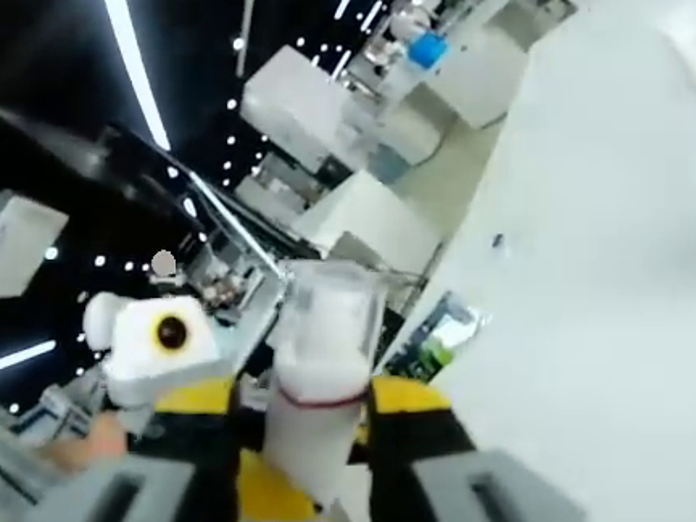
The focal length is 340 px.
(1) Tell me the distance from the viewpoint to the point at [337, 334]. Give it in centimetres. Digits only.
Solution: 10.6
(2) If I drew a straight line from the point at [337, 334] to the point at [519, 424], how long would it be in centimetres? Digits only.
Solution: 24.8
(3) How far is the point at [493, 405] located from the point at [331, 91] in centimetres? Digits only.
Solution: 473.7
(4) Determine the additional camera distance of the point at [331, 91] over the point at [553, 414]. Give it in centimetres. Digits only.
Solution: 406.6
(5) Determine the distance from the point at [368, 136] to the point at [553, 414]. Give it in centimetres. Digits only.
Solution: 409.0
(6) How much distance separates the camera from the point at [493, 405] in centimetres? Digits only.
Solution: 29.0
(7) How much more distant from the viewpoint is the point at [368, 136] than the point at [509, 371] in centimetres? Digits only.
Solution: 365.9
